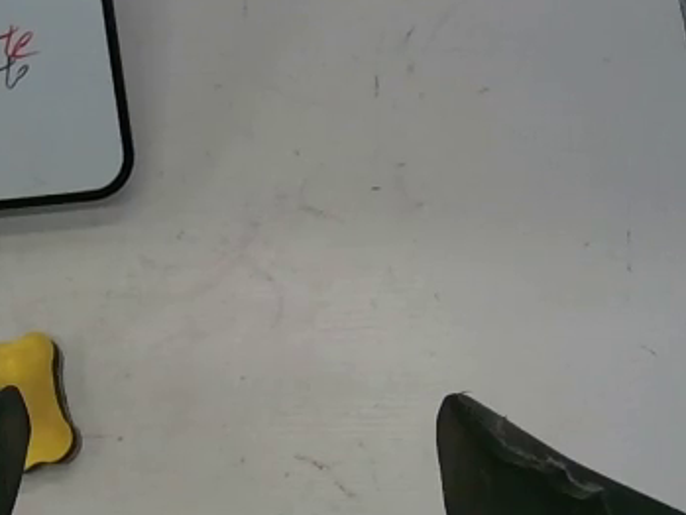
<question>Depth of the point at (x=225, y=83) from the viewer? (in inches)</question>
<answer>19.1</answer>
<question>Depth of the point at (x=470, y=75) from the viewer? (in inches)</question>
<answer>19.2</answer>
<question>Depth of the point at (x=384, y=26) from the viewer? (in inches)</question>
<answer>19.7</answer>
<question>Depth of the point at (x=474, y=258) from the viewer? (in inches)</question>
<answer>17.4</answer>
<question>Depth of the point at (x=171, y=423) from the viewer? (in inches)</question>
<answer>15.8</answer>
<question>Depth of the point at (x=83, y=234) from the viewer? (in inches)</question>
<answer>17.4</answer>
